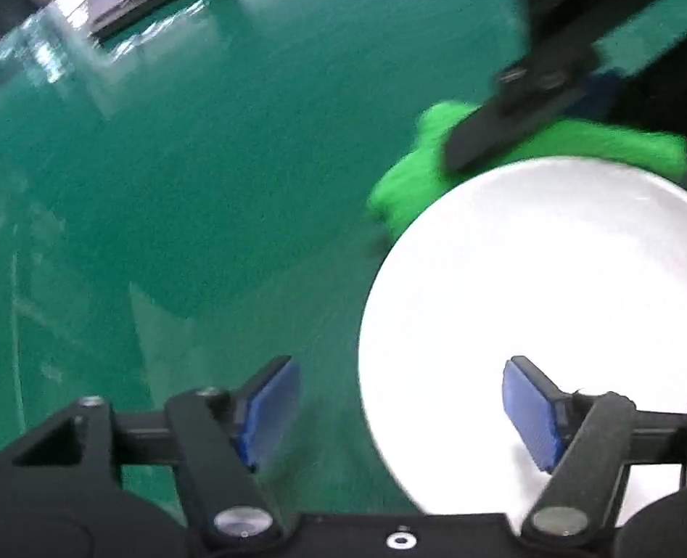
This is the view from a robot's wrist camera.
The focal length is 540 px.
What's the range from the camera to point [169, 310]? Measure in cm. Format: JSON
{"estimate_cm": 23.6}

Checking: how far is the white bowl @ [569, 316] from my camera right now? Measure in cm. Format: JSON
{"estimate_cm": 14.4}

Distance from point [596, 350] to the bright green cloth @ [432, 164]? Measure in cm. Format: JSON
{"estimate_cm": 8.1}

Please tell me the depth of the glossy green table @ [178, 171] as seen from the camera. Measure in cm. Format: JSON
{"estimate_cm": 27.5}

